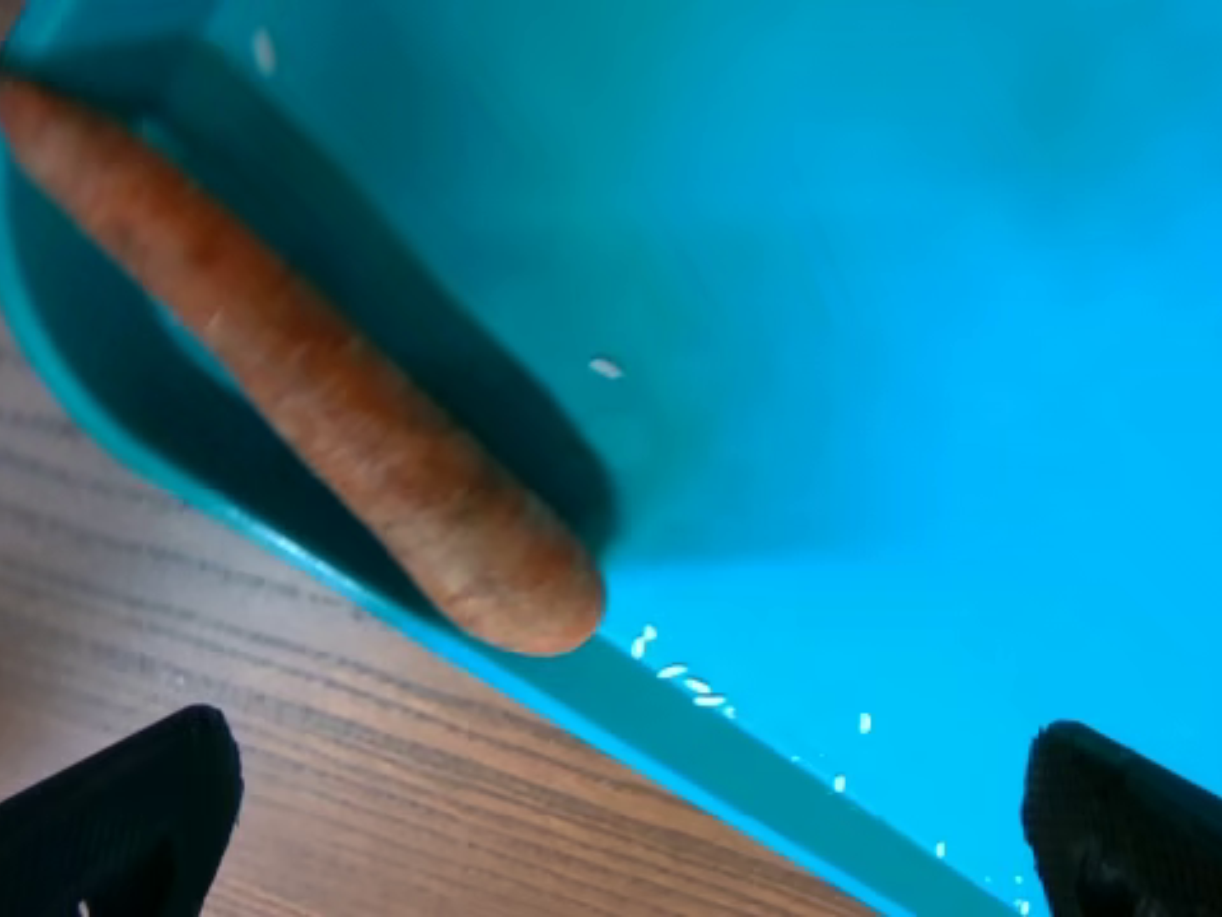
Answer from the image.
Looking at the image, the teal tray seen at (922, 294) is positioned relative to the carrot in this vertical direction: up.
If the robot picked up the carrot, it would carry it to the teal tray seen at (922, 294) by moving it to the right in the frame.
the on-screen vertical direction for getting the small crumb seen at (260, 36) to the teal tray seen at (922, 294) is down
In this picture, the small crumb is positioned, with respect to the teal tray seen at (922, 294), to the left.
